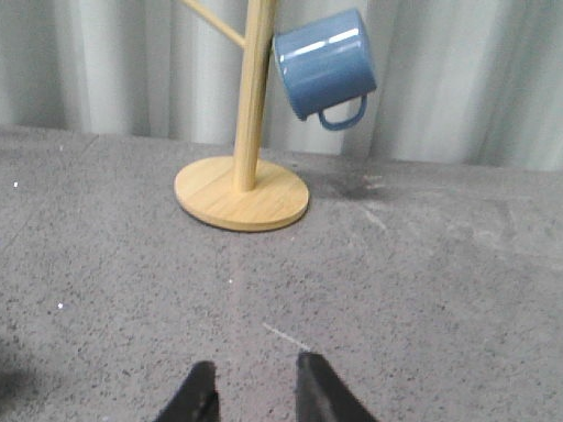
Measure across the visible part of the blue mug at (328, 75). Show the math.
Real span ≈ 6.8 cm
Opposite edges: (285, 91), (372, 60)
Span in pixels = √((372 − 285)² + (91 − 60)²) = 92 px
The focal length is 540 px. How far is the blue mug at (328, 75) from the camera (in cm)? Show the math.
Depth = focal length × real span / span in pixels = 540 × 6.8 / 92 = 39.9 cm
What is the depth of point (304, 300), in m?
0.394
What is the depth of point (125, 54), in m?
0.594
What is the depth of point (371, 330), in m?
0.373
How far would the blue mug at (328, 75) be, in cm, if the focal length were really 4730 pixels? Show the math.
Depth = focal length × real span / span in pixels = 4730 × 6.8 / 92 = 349.6 cm
